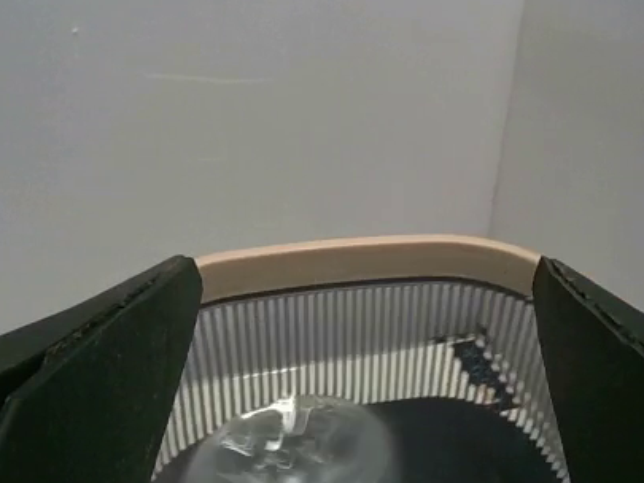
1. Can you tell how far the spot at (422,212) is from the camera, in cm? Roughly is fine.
70 centimeters
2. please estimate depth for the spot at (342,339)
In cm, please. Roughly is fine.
37 centimeters
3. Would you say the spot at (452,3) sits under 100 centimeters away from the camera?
Yes
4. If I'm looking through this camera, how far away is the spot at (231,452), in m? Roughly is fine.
0.36 meters
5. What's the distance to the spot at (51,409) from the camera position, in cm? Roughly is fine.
9 centimeters
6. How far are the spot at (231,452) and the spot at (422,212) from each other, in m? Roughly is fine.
0.41 meters
